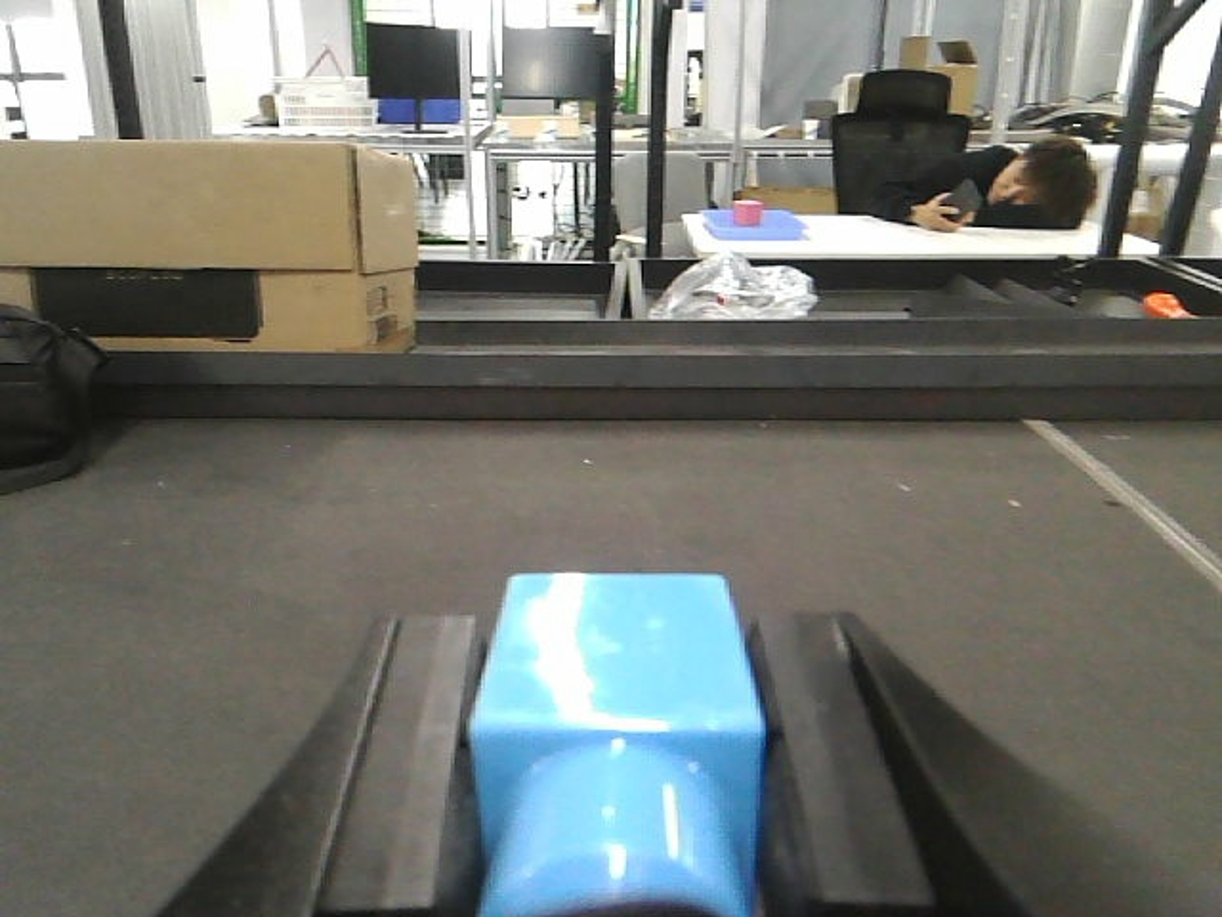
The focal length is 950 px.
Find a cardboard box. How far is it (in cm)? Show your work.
Location: (256, 205)
Edge pixels: (208, 265), (210, 141)
Size in the image = √((210 - 208)² + (265 - 141)²) = 124 px
Actual size ≈ 12.5 cm
Distance from the camera = focal length × actual size / size in the image = 950 × 12.5 / 124 = 95.8 cm
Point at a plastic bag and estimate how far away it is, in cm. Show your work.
Location: (718, 287)
Edge pixels: (671, 285), (812, 285)
Size in the image = 812 - 671 = 141 px
Actual size ≈ 25.7 cm
Distance from the camera = focal length × actual size / size in the image = 950 × 25.7 / 141 = 173.2 cm
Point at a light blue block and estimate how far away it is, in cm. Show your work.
Location: (617, 717)
Edge pixels: (472, 745), (762, 745)
Size in the image = 762 - 472 = 290 px
Actual size ≈ 2.6 cm
Distance from the camera = focal length × actual size / size in the image = 950 × 2.6 / 290 = 8.5 cm
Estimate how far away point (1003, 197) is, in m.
2.393
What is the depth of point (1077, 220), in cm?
236.0
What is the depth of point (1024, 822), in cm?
7.3
